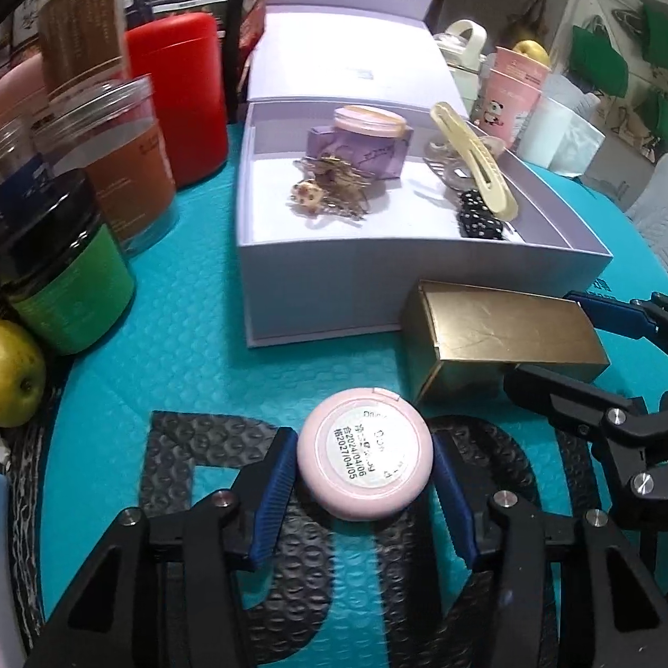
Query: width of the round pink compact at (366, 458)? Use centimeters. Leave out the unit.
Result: 4.7
